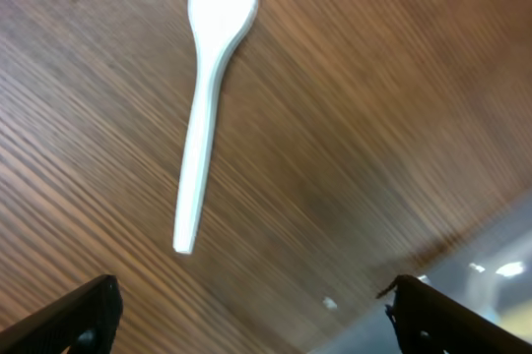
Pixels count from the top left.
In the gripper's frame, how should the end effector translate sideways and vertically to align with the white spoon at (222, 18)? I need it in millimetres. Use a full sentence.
To line the gripper up with the white spoon at (222, 18) in its own frame, it should move 16 millimetres left and 74 millimetres up.

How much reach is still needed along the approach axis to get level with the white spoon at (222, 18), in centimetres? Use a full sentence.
The forward offset of the white spoon at (222, 18) from the gripper's fingertips along the gripper's axis is 9.1 centimetres.

